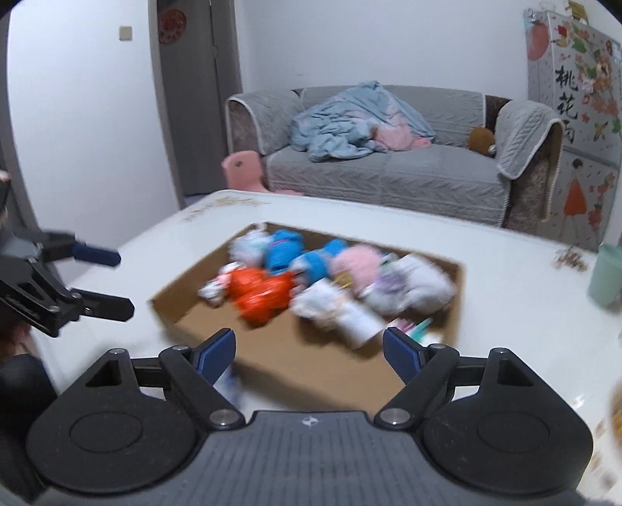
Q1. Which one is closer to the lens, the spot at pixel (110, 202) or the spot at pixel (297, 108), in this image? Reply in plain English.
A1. Looking at the spot at pixel (110, 202) and the spot at pixel (297, 108), what sits nearer the lens is the spot at pixel (110, 202).

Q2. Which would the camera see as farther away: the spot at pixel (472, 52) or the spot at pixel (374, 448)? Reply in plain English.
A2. In terms of distance to the camera, between the spot at pixel (472, 52) and the spot at pixel (374, 448) the larger belongs to the spot at pixel (472, 52).

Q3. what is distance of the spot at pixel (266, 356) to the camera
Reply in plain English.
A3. As far as I can tell, the spot at pixel (266, 356) is 11.5 inches from the camera.

